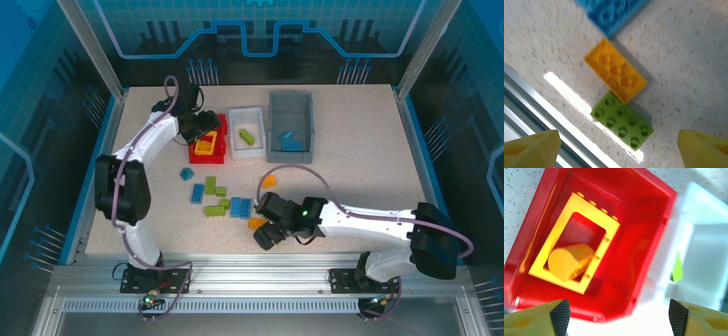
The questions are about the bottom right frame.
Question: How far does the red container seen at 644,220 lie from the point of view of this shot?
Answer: Looks like 178 mm.

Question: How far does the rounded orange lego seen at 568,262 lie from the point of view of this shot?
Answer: Looks like 151 mm.

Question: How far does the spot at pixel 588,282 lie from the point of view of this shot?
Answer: Looks like 174 mm.

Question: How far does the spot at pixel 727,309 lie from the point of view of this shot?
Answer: Looks like 208 mm.

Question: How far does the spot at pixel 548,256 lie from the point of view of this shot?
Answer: Looks like 155 mm.

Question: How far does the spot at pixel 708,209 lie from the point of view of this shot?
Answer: Looks like 189 mm.

